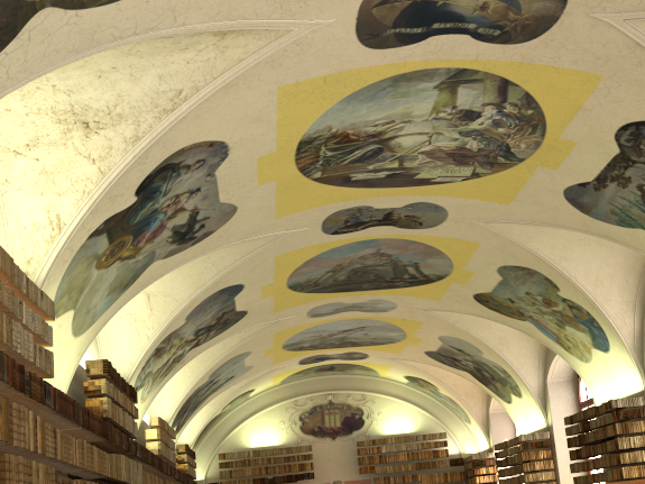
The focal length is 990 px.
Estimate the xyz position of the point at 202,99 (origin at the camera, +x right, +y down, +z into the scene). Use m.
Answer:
(-1.37, -1.64, 11.86)

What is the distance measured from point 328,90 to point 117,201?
3.02 metres

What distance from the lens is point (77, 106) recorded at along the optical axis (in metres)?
11.5

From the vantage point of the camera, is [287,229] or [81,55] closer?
[81,55]

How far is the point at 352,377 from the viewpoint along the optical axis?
37.9m

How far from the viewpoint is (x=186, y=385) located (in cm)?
2734

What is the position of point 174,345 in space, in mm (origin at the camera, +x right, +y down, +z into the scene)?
(-3163, 2230, 21688)

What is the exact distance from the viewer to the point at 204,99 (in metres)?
11.9

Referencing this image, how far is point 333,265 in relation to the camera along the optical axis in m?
22.1

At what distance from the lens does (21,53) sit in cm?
870

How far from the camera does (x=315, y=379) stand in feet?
124

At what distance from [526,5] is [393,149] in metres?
4.56

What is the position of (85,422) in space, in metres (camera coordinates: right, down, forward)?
(-3.22, 2.48, 13.85)

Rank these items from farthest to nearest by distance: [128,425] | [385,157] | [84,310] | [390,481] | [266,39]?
[390,481] > [128,425] > [385,157] > [84,310] > [266,39]

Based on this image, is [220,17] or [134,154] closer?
[220,17]

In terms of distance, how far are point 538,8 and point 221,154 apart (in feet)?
15.4

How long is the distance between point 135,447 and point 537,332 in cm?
1056

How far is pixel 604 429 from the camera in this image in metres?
20.8

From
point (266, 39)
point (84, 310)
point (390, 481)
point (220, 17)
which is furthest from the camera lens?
point (390, 481)

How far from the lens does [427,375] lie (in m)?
35.0

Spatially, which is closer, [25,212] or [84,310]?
[25,212]

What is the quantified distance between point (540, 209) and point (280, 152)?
550 centimetres

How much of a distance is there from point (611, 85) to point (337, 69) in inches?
144
